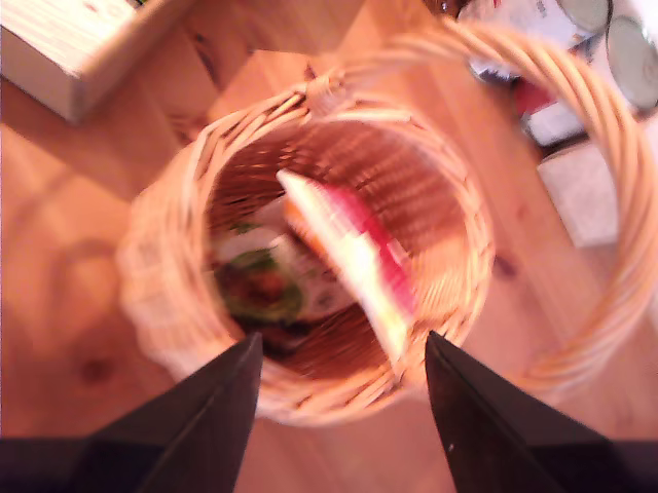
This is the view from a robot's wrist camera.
<question>The point at <152, 369> or the woven basket at <166, 298>, farther from camera?</question>
<answer>point at <152, 369></answer>
<question>The point at <454, 384> or the point at <90, 286>, farther from camera?</question>
<answer>point at <90, 286></answer>
<question>The point at <382, 295> or the point at <331, 58>, farther from camera?</question>
<answer>point at <331, 58></answer>
<question>The point at <536, 282> or the point at <406, 348>, farther from camera?</question>
<answer>point at <536, 282></answer>
<question>Straight-line distance, the point at <536, 282> to the woven basket at <166, 298> (mm)? Leave out the unit.</question>
<answer>424</answer>
